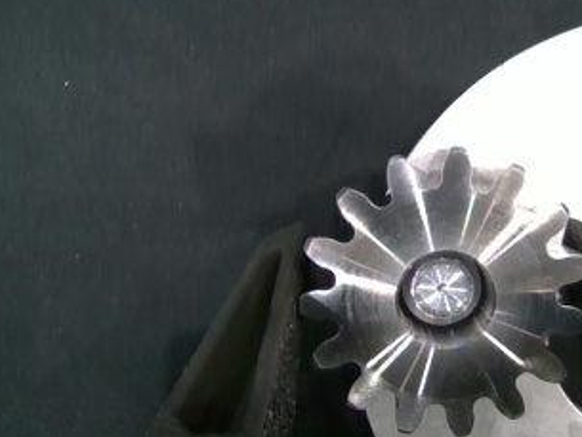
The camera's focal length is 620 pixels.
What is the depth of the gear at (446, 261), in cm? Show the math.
Real span ≈ 4.3 cm
Edges: (436, 403), (455, 147)
Apparent span = sqrt((455 - 436)^2 + (403 - 147)^2) = 257 px
Depth = focal length * real span / apparent span = 620 * 4.3 / 257 = 10.4 cm
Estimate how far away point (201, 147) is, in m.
0.137
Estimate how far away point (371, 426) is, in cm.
14.2
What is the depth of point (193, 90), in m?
0.135
